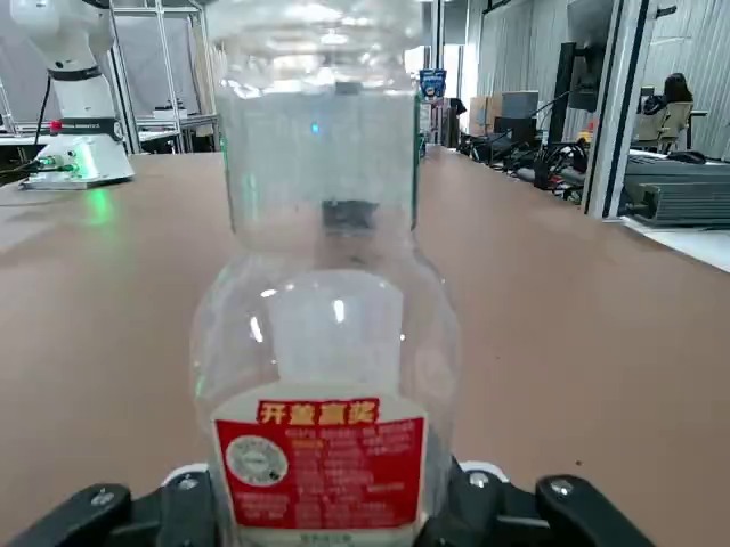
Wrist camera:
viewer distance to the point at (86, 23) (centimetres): 94
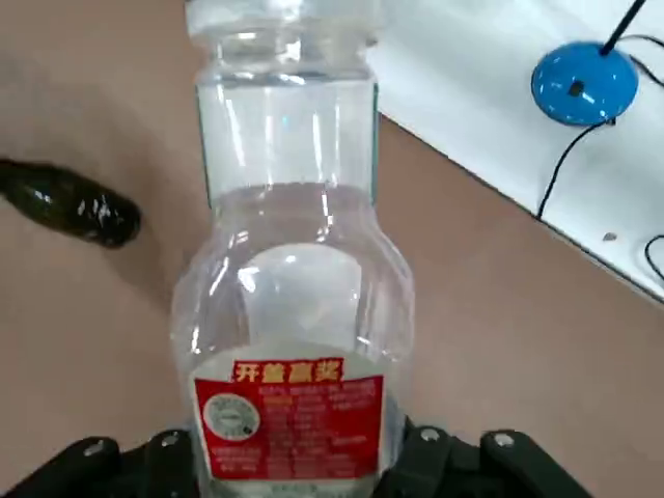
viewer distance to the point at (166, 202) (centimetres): 64
